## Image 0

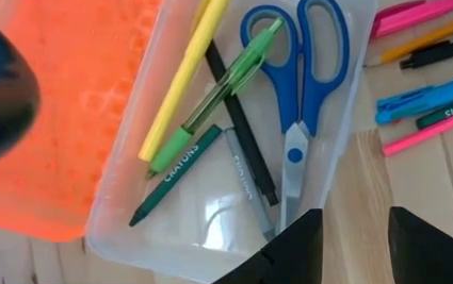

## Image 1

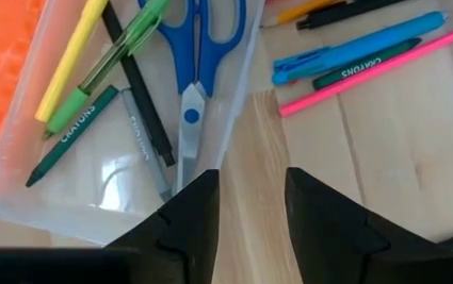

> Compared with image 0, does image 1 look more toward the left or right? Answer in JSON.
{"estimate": "right"}
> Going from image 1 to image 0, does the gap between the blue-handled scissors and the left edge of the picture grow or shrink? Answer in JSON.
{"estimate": "grow"}
